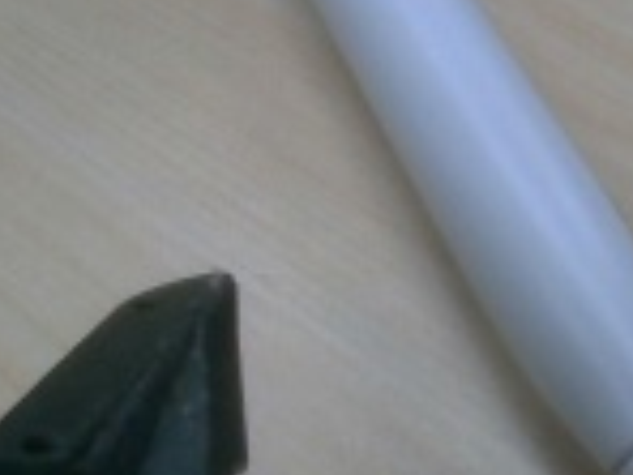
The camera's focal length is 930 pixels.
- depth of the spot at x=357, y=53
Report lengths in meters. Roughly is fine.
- 0.17 meters
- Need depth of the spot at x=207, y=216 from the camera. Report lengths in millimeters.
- 169 millimeters
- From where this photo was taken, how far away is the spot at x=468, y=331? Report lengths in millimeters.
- 147 millimeters
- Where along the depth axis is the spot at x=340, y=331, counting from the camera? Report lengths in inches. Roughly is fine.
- 6 inches
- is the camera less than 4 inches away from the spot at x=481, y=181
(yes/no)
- no
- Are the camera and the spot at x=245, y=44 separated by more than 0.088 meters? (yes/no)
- yes
